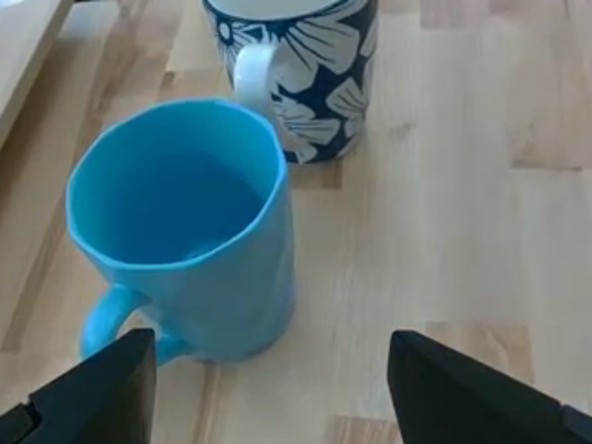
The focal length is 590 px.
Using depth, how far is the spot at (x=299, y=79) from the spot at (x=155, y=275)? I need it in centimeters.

Just about 13.0 centimeters.

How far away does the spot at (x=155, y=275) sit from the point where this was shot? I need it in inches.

Roughly 7.9 inches.

